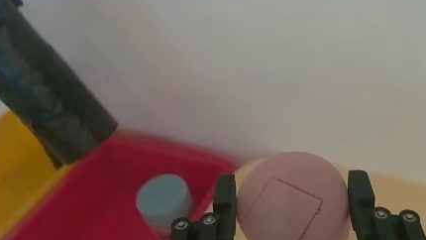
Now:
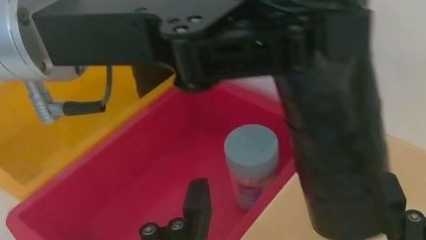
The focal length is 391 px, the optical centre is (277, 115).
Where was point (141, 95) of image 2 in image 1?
[56, 168]
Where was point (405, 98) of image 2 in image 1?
[292, 120]
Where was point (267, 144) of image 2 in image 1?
[177, 189]
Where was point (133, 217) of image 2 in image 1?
out of view
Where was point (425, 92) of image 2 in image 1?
[305, 111]
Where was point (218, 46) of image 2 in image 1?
moved
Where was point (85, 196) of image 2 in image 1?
out of view
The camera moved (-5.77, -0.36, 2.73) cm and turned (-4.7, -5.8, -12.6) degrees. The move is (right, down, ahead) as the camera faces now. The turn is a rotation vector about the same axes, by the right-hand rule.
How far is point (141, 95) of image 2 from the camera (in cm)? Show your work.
Same point in image 1: (56, 168)
Lens distortion: small
With the camera's turn undone = (56, 168) rotated by (4.7, 5.8, 12.6) degrees = (103, 91)
Shift in x = 103 − 141 = -38 px
Pixels from centre = 103 − 277 = -174 px
Depth = (focal length × move right − pixels from centre × move ahead) / shift = (391 × (-5.77) − (-174) × 2.73) / (-38) = (-2256.07 − (-475.02)) / (-38) = -1781.05 / (-38) = 46.9 cm
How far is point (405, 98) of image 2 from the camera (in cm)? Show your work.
Same point in image 1: (292, 120)
Lens distortion: small
With the camera's turn undone = (292, 120) rotated by (4.7, 5.8, 12.6) degrees = (334, 96)
Shift in x = 334 − 405 = -71 px
Pixels from centre = 334 − 277 = 57 px
Depth = (focal length × move right − pixels from centre × move ahead) / shift = (391 × (-5.77) − 57 × 2.73) / (-71) = (-2256.07 − 155.61) / (-71) = -2411.68 / (-71) = 34.0 cm
